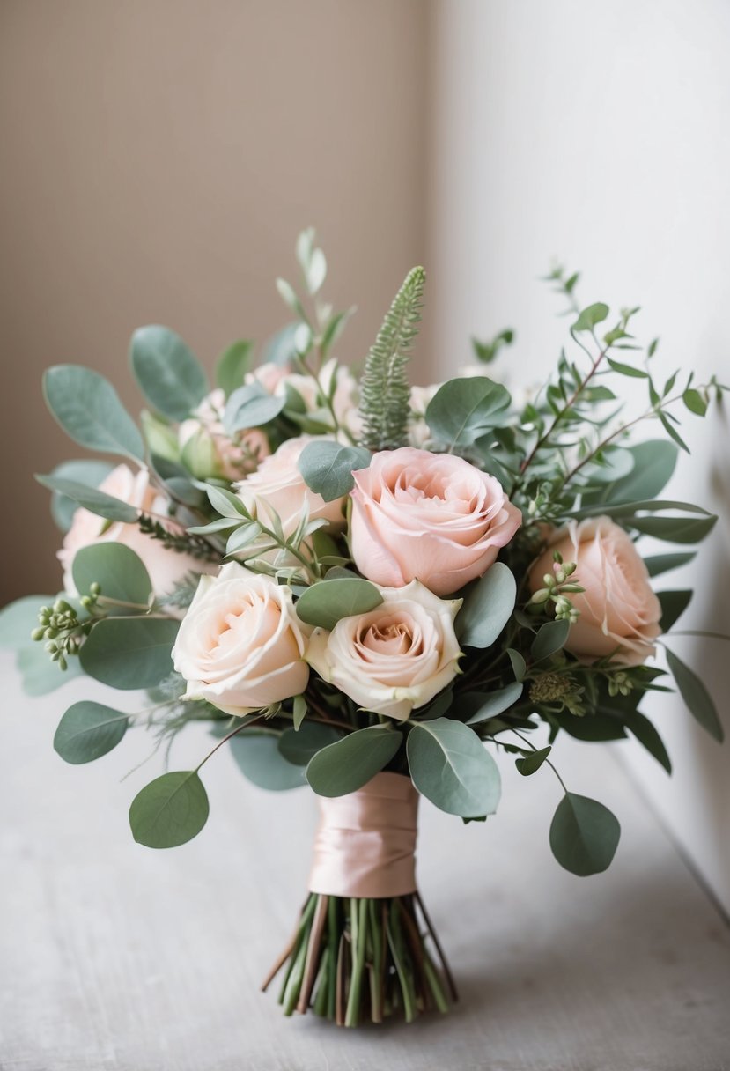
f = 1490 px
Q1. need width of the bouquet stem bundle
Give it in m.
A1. 0.073 metres

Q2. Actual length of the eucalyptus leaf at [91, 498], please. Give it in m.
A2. 0.046 metres

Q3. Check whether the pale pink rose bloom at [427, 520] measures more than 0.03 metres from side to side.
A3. yes

